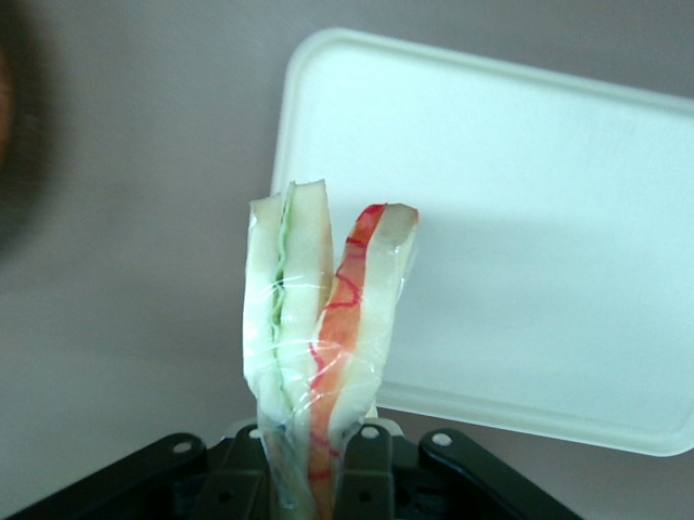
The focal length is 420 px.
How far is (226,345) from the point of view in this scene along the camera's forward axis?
34.4 cm

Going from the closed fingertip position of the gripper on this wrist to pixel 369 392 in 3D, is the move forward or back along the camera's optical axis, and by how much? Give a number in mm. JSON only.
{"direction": "back", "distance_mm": 44}

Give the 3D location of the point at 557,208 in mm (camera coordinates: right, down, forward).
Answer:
(148, -41, 297)

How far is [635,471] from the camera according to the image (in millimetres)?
366

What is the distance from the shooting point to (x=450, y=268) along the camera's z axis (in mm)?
314

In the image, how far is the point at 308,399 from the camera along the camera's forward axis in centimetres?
11.9

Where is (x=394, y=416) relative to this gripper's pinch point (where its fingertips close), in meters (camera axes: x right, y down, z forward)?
(0.050, 0.076, 0.193)

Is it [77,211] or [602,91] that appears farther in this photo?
[77,211]

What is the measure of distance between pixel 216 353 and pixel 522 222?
0.26 m

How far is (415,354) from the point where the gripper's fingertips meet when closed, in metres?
0.19

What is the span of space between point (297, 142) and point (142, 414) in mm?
274

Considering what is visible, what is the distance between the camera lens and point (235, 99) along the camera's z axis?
285 mm

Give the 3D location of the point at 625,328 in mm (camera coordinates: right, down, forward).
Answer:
(212, 49, 323)

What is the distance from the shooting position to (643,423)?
348mm

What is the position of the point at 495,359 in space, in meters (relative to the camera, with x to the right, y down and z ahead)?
(0.116, 0.075, 0.336)

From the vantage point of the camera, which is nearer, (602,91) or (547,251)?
(602,91)

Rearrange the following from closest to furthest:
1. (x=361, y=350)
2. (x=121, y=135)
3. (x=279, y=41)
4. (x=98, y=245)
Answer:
(x=361, y=350)
(x=279, y=41)
(x=121, y=135)
(x=98, y=245)

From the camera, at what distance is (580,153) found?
28.5cm

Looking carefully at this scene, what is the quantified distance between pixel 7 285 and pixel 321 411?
0.34m

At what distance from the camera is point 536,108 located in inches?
10.94

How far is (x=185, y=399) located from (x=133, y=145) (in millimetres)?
212

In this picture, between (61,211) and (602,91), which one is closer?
(602,91)

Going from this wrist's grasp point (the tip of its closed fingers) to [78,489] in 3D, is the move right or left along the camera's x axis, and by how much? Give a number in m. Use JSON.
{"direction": "left", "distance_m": 0.049}

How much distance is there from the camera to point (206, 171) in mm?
301

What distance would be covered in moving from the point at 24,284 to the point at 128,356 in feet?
0.32

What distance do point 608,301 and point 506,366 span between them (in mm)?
91

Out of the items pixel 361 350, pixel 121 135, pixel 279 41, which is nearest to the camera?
pixel 361 350
